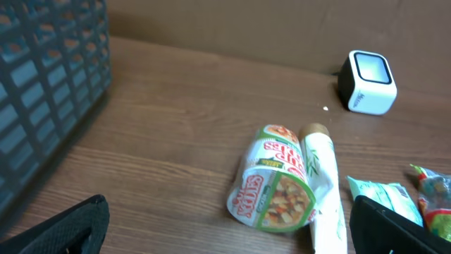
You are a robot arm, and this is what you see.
Going 30 cm along the direction the fingers point: short of the teal packet still?
a: No
b: Yes
Answer: a
How far do the fingertips need to slide left or right to match up with the teal packet?
a: 20.4 cm right
b: 20.4 cm left
Answer: a
